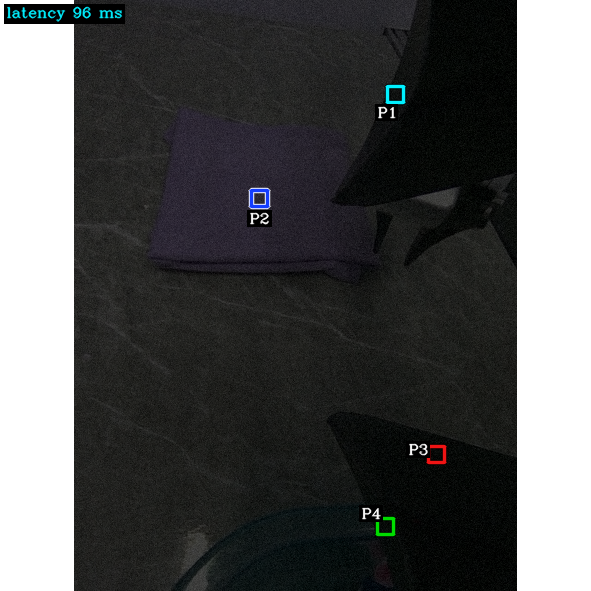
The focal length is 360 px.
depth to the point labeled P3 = 11.2 centimetres.
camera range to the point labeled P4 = 8.7 centimetres.
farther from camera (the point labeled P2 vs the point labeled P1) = The point labeled P2.
